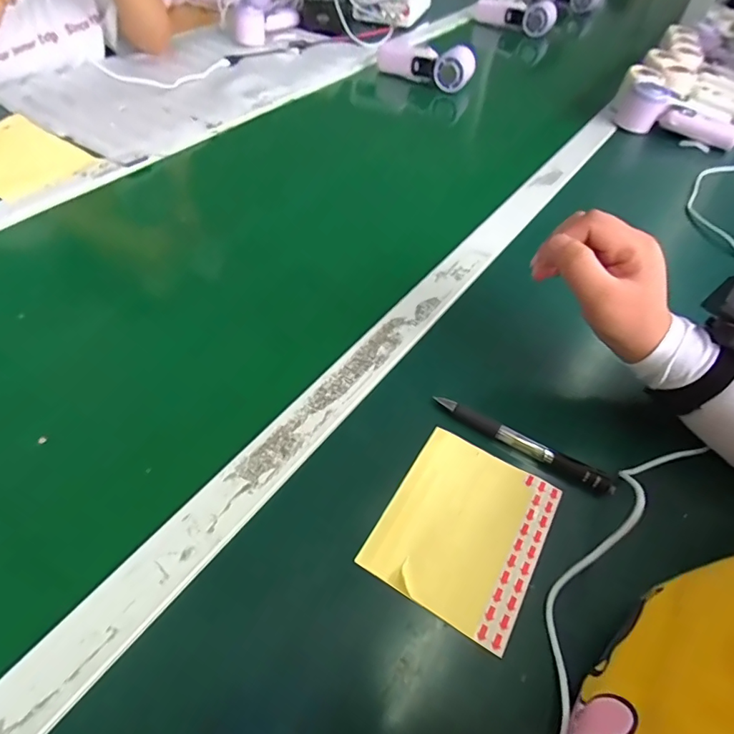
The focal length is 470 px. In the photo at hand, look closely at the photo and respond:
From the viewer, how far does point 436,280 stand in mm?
477

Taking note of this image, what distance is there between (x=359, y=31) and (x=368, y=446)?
3.124ft

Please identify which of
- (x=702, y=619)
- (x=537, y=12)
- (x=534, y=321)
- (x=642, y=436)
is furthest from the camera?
(x=537, y=12)

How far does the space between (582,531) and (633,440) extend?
0.10 meters

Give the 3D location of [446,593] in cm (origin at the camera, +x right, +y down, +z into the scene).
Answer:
(5.0, 14.1, 29.2)

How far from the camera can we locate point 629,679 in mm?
223

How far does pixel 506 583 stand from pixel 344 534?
34.3 cm

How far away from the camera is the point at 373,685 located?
53.2 cm

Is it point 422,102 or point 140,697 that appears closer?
point 140,697

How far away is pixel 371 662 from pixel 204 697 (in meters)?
0.18

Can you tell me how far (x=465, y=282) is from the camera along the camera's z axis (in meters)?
0.47

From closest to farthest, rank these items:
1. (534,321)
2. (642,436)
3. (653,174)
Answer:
(642,436)
(534,321)
(653,174)

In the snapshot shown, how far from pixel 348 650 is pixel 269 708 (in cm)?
10.2

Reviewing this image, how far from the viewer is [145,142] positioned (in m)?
0.64

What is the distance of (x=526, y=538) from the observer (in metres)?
0.31

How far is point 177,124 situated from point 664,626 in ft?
2.53

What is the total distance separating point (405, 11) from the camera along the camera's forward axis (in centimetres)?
97.9

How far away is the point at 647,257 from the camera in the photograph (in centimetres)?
30.0

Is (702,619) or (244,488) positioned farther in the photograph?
(244,488)

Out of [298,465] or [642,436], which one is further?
[642,436]

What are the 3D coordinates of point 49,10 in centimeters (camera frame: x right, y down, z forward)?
(-48.6, -54.6, 71.8)

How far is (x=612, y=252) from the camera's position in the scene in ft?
0.99

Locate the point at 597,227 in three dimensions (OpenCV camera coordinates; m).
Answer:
(0.148, -0.089, 0.302)
